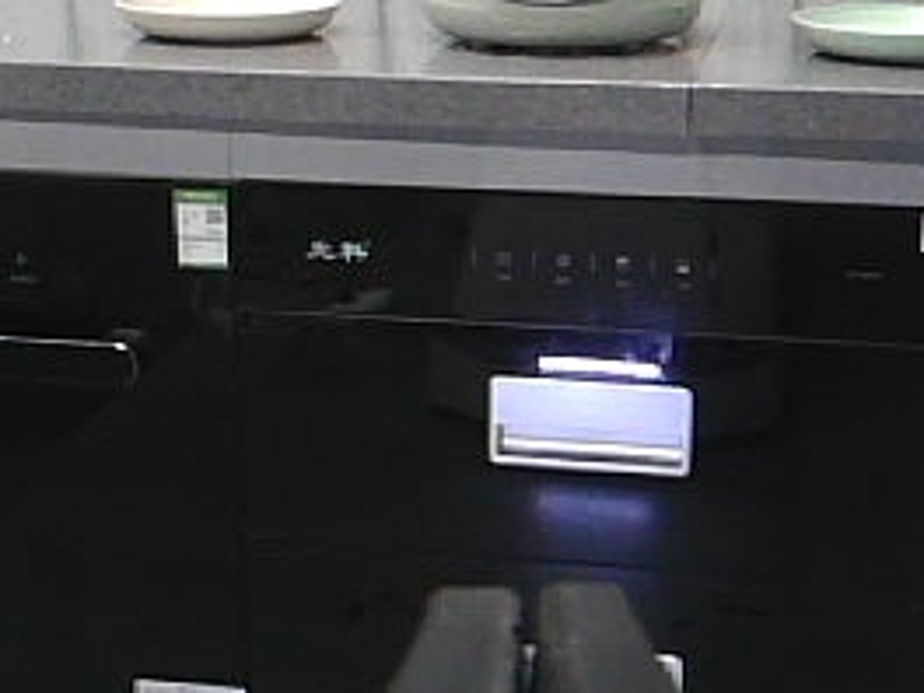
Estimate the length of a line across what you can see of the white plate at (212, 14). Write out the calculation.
Real size ≈ 17.4 cm
Opposite edges: (124, 14), (330, 14)
Apparent size = 330 - 124 = 206 px
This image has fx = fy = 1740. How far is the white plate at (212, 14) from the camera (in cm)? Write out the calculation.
Depth = focal length × real size / apparent size = 1740 × 17.4 / 206 = 147.0 cm
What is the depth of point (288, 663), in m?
1.499
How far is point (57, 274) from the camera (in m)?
1.430
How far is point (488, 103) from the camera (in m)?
1.322
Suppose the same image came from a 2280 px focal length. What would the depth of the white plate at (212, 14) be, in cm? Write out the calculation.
Depth = focal length × real size / apparent size = 2280 × 17.4 / 206 = 192.6 cm
